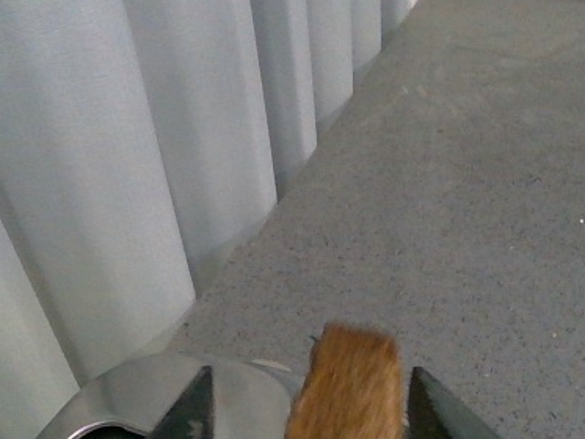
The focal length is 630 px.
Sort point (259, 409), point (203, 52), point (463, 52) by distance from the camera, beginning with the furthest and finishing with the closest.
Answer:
1. point (463, 52)
2. point (203, 52)
3. point (259, 409)

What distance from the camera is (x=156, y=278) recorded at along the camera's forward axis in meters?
0.464

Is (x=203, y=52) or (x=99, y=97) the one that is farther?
(x=203, y=52)

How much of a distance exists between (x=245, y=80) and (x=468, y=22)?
1.642 feet

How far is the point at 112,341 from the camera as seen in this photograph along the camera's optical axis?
1.552 ft

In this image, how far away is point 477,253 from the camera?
1.748 ft

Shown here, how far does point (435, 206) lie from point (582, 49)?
35.8 cm

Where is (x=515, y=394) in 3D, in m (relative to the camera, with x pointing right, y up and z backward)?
(0.148, -0.117, -0.422)

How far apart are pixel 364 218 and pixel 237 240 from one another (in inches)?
4.83

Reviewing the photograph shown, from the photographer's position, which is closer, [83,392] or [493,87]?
[83,392]

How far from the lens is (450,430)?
3.24 inches

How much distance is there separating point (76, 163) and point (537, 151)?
45.1 cm

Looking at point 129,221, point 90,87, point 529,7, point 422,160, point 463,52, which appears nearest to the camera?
point 90,87

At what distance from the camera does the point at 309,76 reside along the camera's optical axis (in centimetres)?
60.6

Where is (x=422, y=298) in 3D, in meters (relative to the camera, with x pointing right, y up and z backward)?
(0.102, -0.063, -0.500)

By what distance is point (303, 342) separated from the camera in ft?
1.585

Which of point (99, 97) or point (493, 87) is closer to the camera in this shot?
point (99, 97)

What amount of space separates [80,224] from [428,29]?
639 mm

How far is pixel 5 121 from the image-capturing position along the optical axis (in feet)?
1.188

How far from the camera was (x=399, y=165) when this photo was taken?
0.643m

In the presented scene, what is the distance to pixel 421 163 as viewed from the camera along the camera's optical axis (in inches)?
25.21

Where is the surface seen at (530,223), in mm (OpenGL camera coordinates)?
(204, -4, -553)

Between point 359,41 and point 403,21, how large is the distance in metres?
0.187
